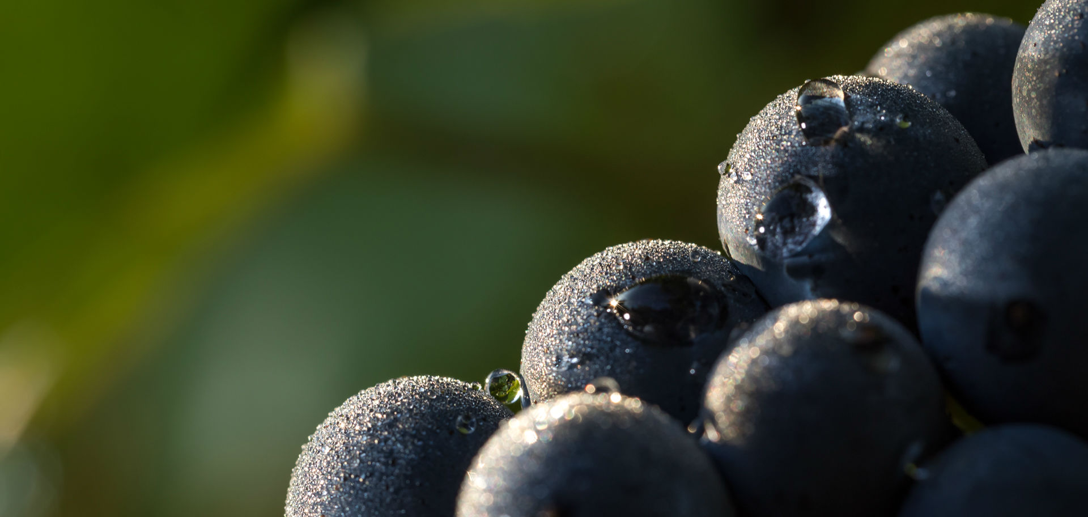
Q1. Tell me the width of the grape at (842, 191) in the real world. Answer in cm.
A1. 1.4 centimetres

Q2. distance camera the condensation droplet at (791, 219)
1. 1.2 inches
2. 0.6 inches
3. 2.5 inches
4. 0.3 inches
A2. 3

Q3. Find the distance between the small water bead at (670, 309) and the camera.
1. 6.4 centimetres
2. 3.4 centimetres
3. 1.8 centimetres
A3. 1

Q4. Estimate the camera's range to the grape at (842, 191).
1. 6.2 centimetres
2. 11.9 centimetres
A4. 1

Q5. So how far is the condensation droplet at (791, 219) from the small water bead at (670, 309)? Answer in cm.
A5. 0.8 centimetres

